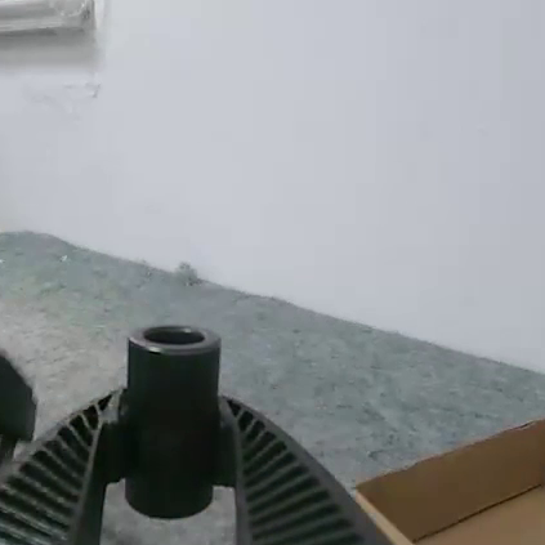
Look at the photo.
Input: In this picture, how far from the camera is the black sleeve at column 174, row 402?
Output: Roughly 4.5 in.
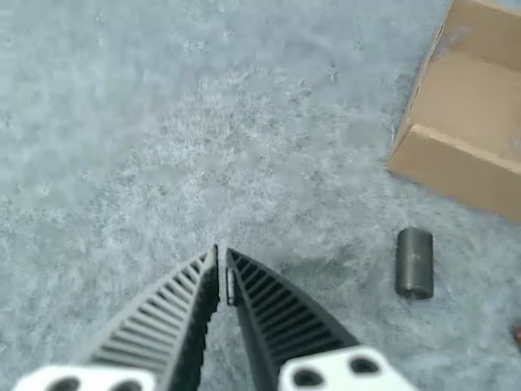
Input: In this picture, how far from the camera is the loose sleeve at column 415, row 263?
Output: Roughly 7.4 in.
